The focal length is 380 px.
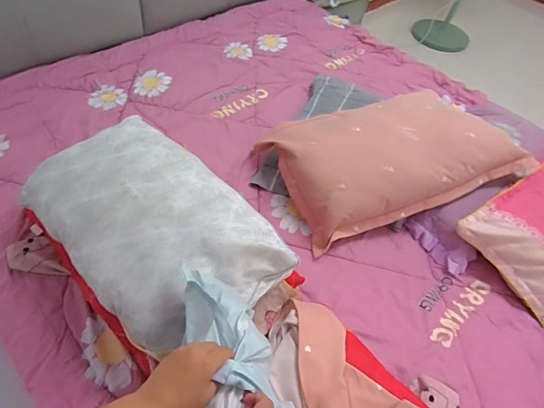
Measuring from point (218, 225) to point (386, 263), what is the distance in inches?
20.32

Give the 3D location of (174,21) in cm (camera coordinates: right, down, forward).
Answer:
(-41.9, -77.5, 157.9)

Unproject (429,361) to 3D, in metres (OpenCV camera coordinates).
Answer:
(0.353, 0.356, 0.883)

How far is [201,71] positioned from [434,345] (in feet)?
3.827

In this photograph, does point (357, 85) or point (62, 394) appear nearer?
point (62, 394)

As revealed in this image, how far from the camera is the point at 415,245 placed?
107.5 centimetres

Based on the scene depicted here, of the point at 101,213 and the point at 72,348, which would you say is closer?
the point at 101,213

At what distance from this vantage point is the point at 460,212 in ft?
3.465

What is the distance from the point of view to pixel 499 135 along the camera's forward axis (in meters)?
1.071

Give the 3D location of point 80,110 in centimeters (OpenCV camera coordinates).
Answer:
(-62.1, -30.1, 117.5)

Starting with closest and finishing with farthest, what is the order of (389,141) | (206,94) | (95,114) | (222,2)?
1. (389,141)
2. (95,114)
3. (206,94)
4. (222,2)

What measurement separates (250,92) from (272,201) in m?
0.498

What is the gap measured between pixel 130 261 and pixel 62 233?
0.560ft

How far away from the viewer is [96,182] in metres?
0.724

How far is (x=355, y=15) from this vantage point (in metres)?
2.189

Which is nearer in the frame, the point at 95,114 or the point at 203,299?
the point at 203,299

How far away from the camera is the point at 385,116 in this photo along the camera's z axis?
3.518 feet

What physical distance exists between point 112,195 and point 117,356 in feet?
1.130

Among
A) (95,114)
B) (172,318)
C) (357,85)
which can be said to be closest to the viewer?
(172,318)

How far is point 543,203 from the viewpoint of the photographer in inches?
42.07

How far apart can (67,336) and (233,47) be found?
122.9 centimetres

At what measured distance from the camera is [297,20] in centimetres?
170.7

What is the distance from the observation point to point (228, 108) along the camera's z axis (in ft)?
4.324
